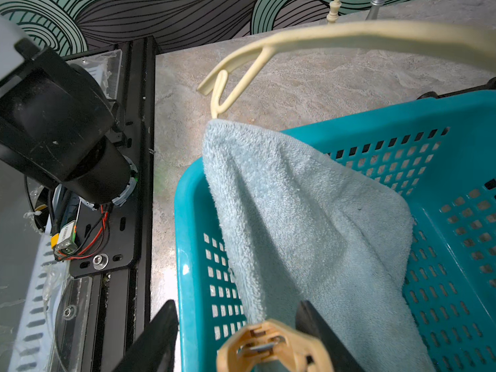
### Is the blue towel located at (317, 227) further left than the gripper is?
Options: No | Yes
No

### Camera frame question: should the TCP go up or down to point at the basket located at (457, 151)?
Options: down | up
up

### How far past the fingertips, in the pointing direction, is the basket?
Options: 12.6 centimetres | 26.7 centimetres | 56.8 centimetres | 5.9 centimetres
12.6 centimetres

